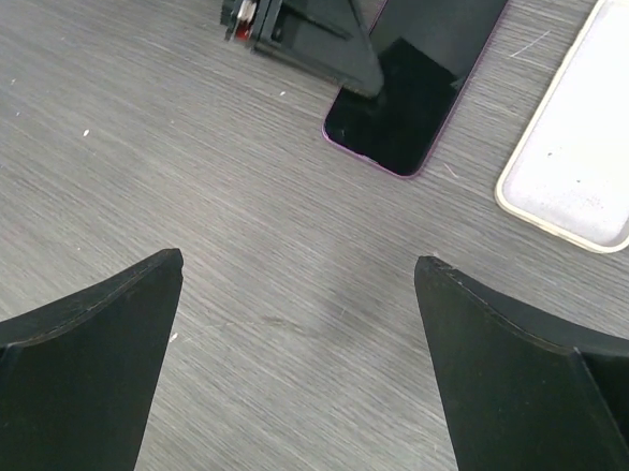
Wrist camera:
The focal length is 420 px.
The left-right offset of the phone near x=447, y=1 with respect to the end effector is 9.7 cm right.
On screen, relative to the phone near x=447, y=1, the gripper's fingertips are lower.
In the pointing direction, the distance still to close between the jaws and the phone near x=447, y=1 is 20.5 cm.
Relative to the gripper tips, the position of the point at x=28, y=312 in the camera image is lower.
